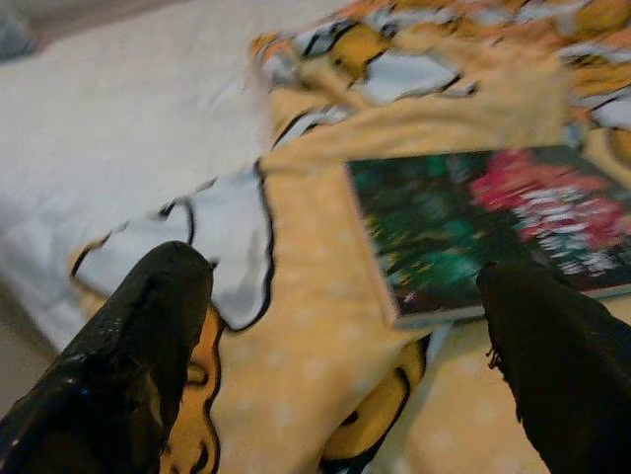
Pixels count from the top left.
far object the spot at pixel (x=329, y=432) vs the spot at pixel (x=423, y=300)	The spot at pixel (x=423, y=300)
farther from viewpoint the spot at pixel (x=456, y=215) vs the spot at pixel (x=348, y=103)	The spot at pixel (x=348, y=103)
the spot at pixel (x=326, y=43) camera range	472 mm
